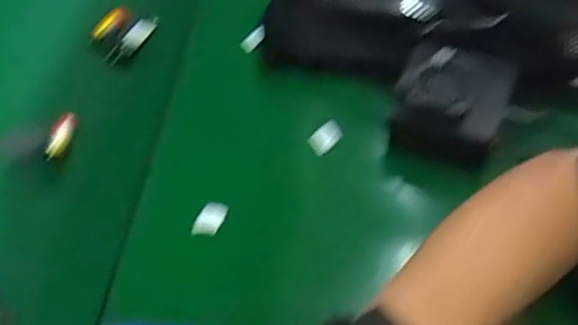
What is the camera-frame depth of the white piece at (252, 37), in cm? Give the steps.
Edges: (242, 49), (264, 27)
True size parallel to the image plane ≈ 2.9 cm
Size in the image = sqrt((264 - 242)^2 + (49 - 27)^2) = 31 px
Focal length ≈ 550 px
Distance = focal length * true size / size in the image = 550 * 2.9 / 31 = 51.5 cm
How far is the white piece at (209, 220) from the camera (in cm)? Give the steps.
Edges: (219, 202), (199, 235)
True size parallel to the image plane ≈ 2.8 cm
Size in the image = sqrt((219 - 199)^2 + (235 - 202)^2) = 39 px
Distance = focal length * true size / size in the image = 550 * 2.8 / 39 = 39.5 cm
